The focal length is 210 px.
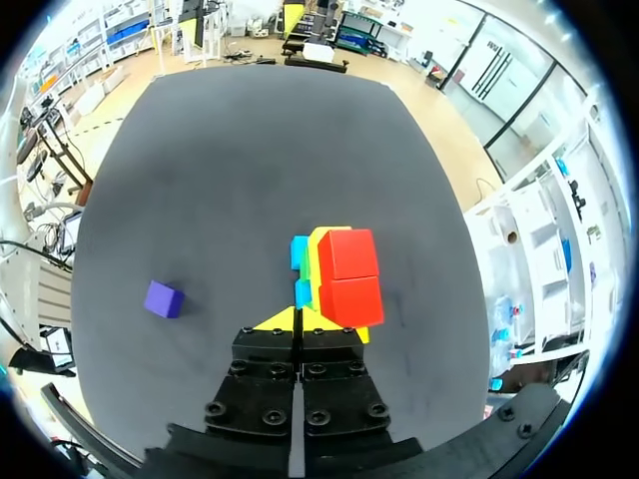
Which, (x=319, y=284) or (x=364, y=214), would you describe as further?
(x=364, y=214)

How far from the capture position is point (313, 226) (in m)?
0.258

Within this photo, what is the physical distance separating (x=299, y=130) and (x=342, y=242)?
0.268 m

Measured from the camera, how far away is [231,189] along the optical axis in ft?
0.838

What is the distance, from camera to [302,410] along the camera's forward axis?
169 mm

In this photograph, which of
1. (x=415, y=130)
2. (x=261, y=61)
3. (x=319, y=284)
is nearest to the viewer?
(x=319, y=284)

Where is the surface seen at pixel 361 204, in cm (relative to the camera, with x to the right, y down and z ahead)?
(7.8, -4.0, 28.6)

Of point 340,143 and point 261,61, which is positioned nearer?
point 340,143

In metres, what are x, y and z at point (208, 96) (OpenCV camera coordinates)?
(-0.196, -0.274, 0.325)

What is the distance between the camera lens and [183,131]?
279 mm

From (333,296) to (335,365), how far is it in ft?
0.163

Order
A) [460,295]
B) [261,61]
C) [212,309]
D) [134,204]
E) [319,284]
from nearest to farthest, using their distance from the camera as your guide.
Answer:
[319,284]
[212,309]
[134,204]
[460,295]
[261,61]

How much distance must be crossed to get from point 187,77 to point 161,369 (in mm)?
583

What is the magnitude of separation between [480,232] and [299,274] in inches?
60.59

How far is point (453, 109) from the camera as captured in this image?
2600 mm

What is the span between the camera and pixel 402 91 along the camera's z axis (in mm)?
2238

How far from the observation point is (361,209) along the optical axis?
11.13 inches

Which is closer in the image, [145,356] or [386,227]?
[145,356]

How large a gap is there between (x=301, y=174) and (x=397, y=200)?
0.506ft

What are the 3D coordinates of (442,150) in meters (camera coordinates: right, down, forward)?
(1.488, -0.897, 1.818)

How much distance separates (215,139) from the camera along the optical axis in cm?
28.3

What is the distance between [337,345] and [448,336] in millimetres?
281

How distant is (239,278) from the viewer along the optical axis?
0.216 metres
